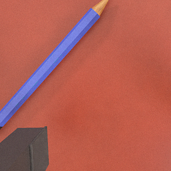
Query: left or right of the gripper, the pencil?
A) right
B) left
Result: B) left
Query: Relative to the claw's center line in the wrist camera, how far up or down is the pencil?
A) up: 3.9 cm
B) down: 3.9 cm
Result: A) up: 3.9 cm
